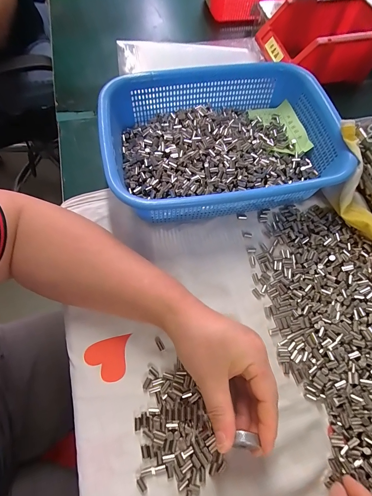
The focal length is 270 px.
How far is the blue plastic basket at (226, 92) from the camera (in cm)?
34.4
